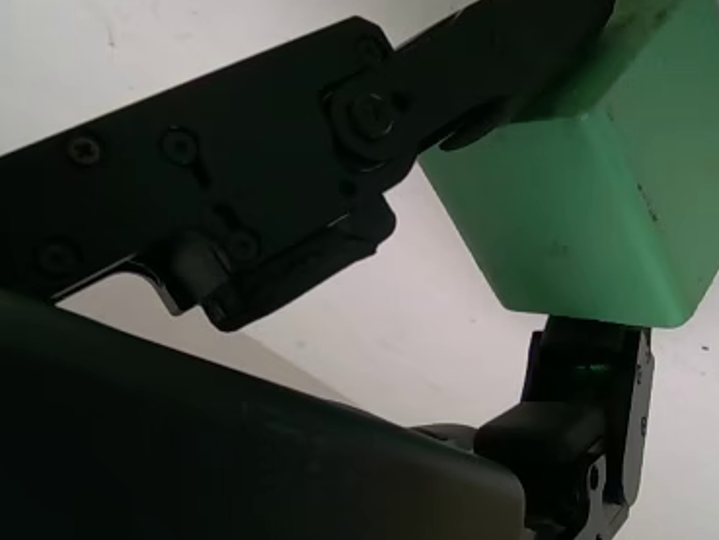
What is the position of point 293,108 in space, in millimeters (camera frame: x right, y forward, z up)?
(-7, 88, 18)

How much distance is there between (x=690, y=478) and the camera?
37.5cm

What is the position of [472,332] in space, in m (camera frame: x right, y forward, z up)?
(0.057, 0.381, -0.031)

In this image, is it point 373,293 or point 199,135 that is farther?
point 373,293

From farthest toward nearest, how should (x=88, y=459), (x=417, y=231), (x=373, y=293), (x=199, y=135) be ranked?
(x=373, y=293), (x=417, y=231), (x=199, y=135), (x=88, y=459)

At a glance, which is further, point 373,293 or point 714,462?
point 373,293

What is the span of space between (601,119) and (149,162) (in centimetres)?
6.3

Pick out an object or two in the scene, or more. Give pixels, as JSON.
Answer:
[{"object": "green block", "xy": [622, 180]}]

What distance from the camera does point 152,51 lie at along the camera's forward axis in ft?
1.009

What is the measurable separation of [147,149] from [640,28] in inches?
3.23

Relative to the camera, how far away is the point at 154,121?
8.0 centimetres

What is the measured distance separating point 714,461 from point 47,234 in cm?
34.0

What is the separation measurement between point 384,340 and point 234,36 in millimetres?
261

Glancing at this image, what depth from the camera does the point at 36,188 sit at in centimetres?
7.5

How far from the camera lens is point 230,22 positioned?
25.4 centimetres

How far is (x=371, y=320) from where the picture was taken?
0.466 m

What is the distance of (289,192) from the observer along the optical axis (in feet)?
0.289

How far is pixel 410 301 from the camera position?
0.393 m
